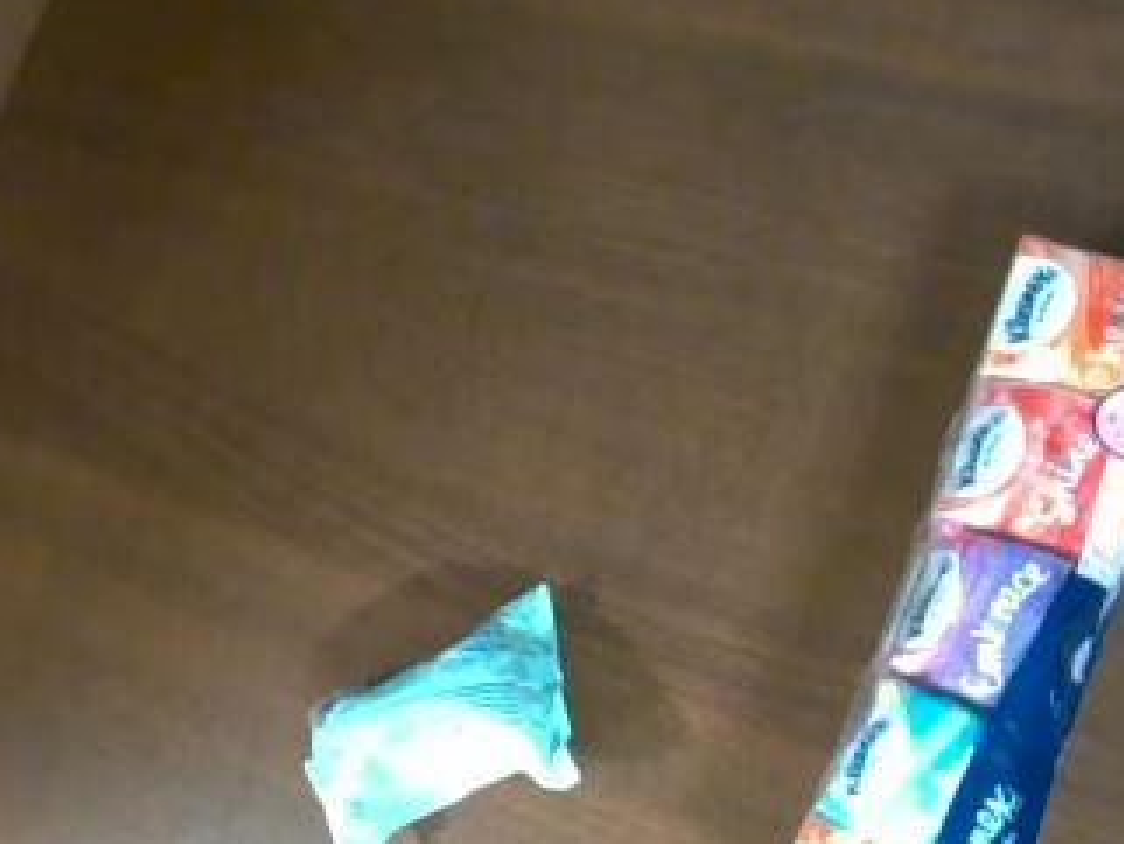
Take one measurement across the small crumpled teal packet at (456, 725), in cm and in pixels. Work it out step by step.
Actual size ≈ 11.1 cm
Endpoints: (308, 786), (565, 682)
Size in pixels = √((565 - 308)² + (786 - 682)²) = 277 px
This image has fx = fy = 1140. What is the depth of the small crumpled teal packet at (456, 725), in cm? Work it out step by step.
Distance = focal length · actual size / size in pixels = 1140 · 11.1 / 277 = 45.7 cm
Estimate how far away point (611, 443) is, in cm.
48.1
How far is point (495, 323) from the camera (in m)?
0.51
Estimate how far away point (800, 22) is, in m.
0.49
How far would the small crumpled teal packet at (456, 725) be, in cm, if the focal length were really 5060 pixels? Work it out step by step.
Distance = focal length · actual size / size in pixels = 5060 · 11.1 / 277 = 202.8 cm
